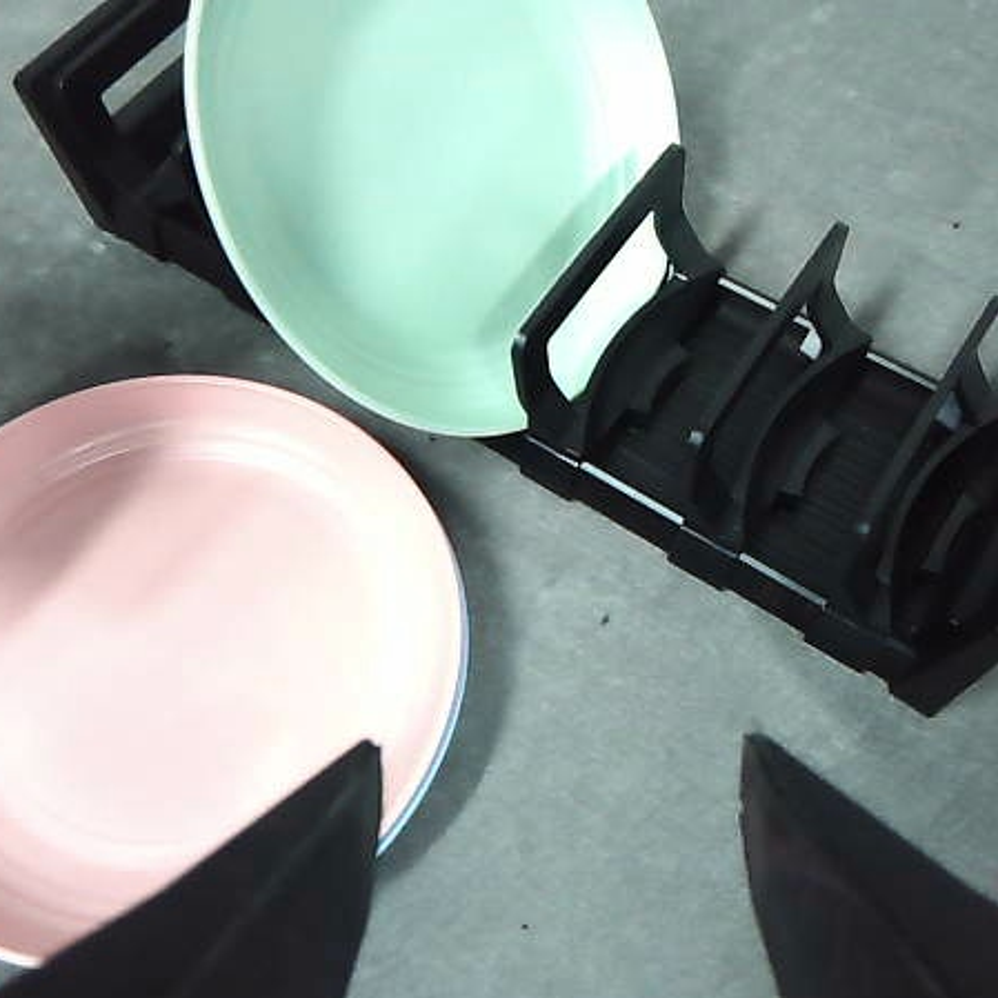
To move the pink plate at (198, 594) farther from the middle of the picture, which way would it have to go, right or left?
left
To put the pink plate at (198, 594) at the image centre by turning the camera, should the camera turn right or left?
left
